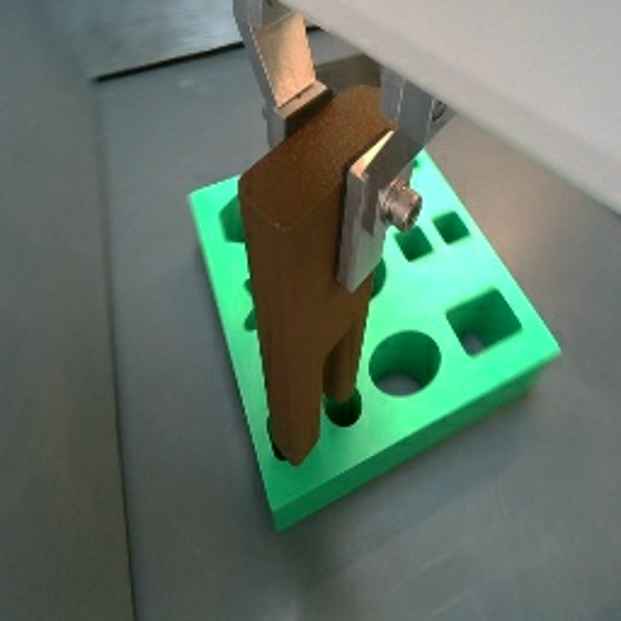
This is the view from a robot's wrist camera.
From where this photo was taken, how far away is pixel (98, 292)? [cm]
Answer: Roughly 34.6 cm.
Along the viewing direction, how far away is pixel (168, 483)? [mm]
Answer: That's 288 mm.
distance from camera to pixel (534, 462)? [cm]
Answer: Pixel (534, 462) sits about 29.8 cm away.
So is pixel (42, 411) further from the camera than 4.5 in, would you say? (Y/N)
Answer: Y
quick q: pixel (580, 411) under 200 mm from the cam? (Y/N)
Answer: N
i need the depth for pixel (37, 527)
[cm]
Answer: That's 22.5 cm.
